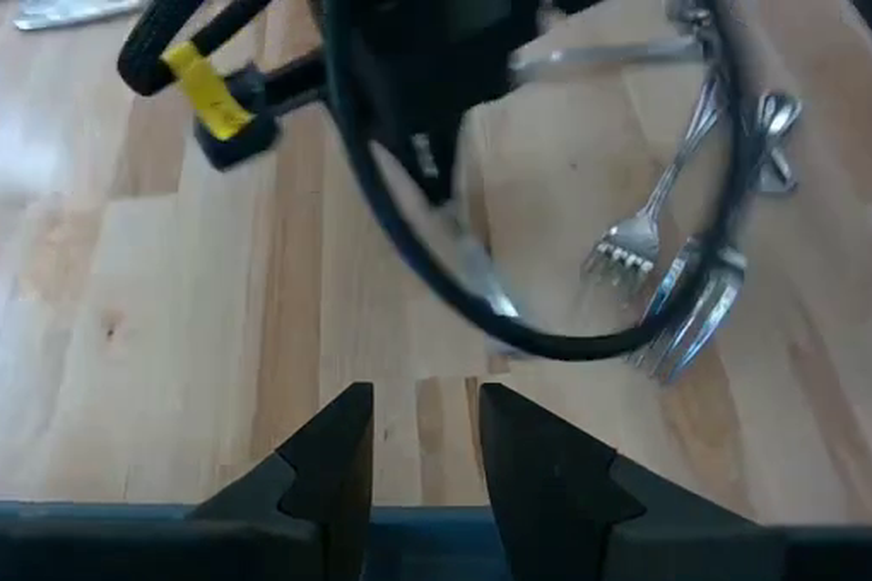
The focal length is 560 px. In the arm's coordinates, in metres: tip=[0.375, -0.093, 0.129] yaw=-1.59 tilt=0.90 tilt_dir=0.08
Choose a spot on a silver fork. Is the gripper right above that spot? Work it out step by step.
Silver fork: at (623, 257)
Where the gripper would land: (447, 523)
Offset right in the picture ≈ 0.093 m
Offset up in the picture ≈ 0.121 m
Picture right, in the arm's axes = (cos(yaw), sin(yaw)) = (cos(-1.59), sin(-1.59)) = (-0.019, -1.000)
Picture up, in the arm's axes = (-sin(yaw), cos(yaw)) = (1.000, -0.019)
Move = offset right × picture right + offset up × picture up = 0.093 × (-0.019, -1.000) + 0.121 × (1.000, -0.019) = (0.119, -0.095) m
New position = tip + move = (0.375, -0.093) + (0.119, -0.095) = (0.494, -0.188) m
Length of the move = √(0.119² + (-0.095)²) = 0.152 m
Lined up (within 0.02 m)? 0.152 ≥ 0.02, so no
